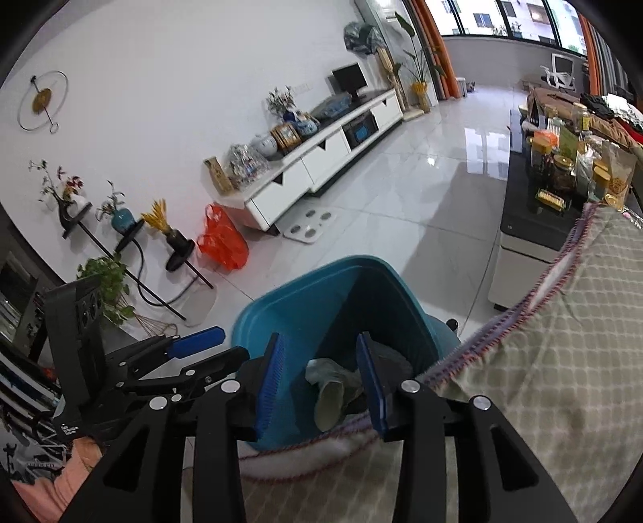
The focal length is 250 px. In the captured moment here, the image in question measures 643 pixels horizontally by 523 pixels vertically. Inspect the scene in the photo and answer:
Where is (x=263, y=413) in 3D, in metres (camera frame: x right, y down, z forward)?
(-0.018, 0.047, 0.074)

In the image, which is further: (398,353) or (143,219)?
(143,219)

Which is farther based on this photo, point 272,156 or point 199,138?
point 272,156

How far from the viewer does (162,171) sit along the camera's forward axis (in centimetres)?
116.2

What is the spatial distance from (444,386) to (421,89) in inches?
120.52

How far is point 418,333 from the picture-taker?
21.4 cm

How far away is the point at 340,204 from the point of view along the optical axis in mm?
1547

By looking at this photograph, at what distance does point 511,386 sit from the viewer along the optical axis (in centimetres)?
8.7

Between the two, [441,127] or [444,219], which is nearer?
[444,219]

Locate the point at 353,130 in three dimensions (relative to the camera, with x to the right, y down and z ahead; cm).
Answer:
(27.9, -113.5, 166.8)

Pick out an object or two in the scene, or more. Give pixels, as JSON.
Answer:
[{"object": "sofa cover", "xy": [562, 322]}]

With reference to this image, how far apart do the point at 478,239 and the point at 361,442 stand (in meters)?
1.155

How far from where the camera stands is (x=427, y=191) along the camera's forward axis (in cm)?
131.0

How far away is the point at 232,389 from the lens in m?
0.074

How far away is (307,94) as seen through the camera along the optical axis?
166.3cm

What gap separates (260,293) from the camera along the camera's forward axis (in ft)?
4.305

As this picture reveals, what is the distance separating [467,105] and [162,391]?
336.0 centimetres

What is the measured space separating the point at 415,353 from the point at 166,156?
1577 millimetres
